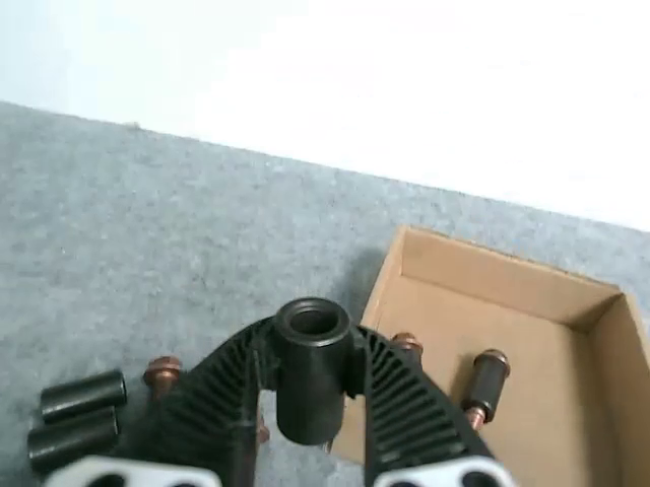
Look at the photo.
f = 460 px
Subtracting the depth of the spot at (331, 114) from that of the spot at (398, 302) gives -4.8 inches.
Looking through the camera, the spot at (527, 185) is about 17.6 inches away.
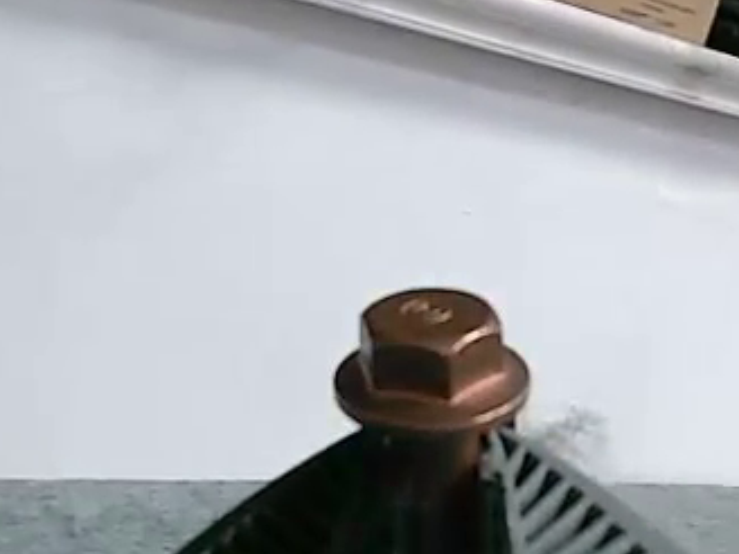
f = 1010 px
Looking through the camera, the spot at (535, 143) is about 21.0 inches away.
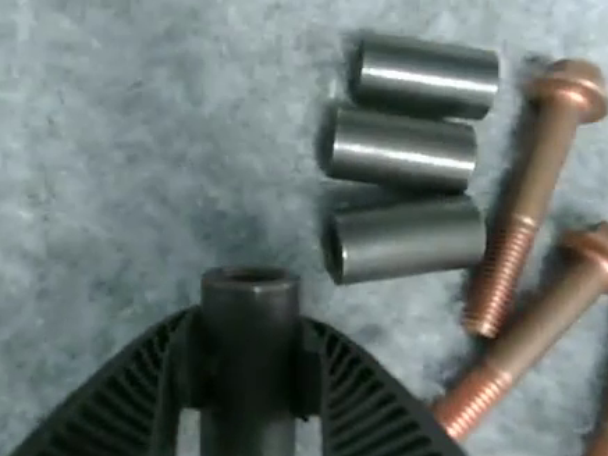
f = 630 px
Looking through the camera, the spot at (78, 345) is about 5.4 inches away.
